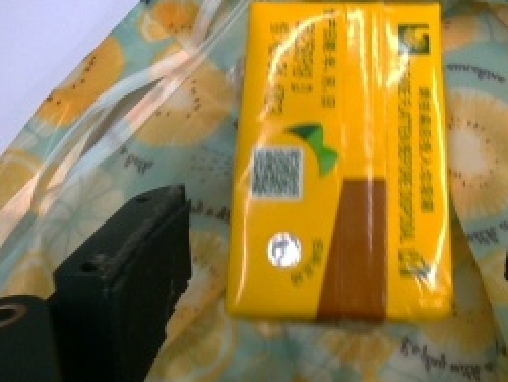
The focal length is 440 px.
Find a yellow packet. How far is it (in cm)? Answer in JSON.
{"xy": [342, 255], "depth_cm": 7.9}
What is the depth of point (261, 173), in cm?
8.4
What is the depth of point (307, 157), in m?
0.084
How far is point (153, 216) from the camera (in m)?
0.081
